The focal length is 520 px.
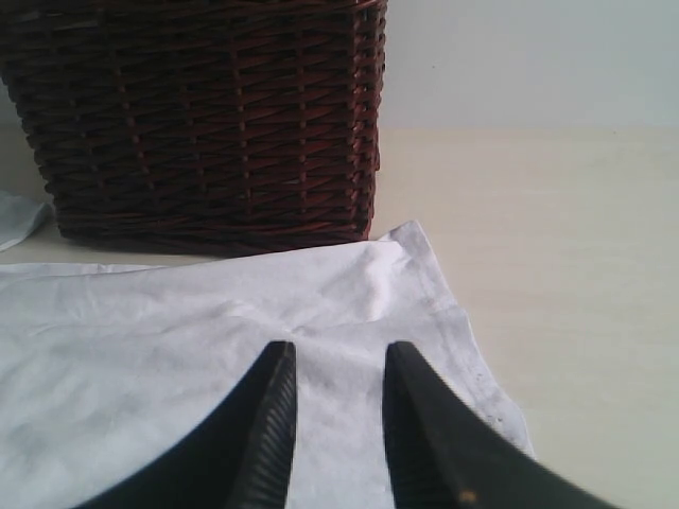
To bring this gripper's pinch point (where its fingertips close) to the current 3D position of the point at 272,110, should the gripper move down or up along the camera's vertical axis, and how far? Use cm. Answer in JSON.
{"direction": "up", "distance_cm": 12.1}

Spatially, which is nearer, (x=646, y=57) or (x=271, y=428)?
(x=271, y=428)

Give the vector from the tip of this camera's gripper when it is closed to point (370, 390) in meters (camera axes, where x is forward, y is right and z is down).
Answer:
(0.212, 0.021, 0.067)

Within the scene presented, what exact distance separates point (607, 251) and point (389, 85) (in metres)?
0.340

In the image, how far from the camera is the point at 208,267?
16.64 inches

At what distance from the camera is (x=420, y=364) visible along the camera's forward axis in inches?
4.12

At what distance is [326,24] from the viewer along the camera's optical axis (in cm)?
33.8

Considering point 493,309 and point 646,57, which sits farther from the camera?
point 646,57

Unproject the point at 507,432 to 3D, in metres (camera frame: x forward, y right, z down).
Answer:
(0.311, 0.100, 0.116)

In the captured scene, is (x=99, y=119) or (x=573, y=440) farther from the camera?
(x=99, y=119)

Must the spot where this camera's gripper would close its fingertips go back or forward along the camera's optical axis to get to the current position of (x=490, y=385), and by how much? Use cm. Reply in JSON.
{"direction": "forward", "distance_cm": 21.8}

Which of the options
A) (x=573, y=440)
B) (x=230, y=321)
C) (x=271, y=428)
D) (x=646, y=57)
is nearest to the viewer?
(x=271, y=428)

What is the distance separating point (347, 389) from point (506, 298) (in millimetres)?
157

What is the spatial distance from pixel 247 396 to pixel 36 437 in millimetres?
282

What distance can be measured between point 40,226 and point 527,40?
0.570 meters

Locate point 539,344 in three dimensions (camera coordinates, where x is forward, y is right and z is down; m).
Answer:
(0.372, 0.143, 0.077)

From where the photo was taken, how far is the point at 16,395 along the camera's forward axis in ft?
1.084

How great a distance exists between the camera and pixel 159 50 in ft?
1.153

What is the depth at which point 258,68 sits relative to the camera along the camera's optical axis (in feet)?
1.164

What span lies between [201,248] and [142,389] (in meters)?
0.156

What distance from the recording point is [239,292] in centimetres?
40.4

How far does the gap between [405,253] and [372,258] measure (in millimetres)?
32

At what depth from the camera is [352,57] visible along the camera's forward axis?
0.350 metres

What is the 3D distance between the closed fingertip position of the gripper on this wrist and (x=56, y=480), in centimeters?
24.5

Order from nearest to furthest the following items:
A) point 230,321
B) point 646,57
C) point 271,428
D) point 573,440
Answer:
point 271,428, point 573,440, point 230,321, point 646,57

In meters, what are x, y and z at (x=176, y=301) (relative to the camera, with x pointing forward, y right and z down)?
(0.396, -0.122, 0.050)

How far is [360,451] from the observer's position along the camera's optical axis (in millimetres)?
300
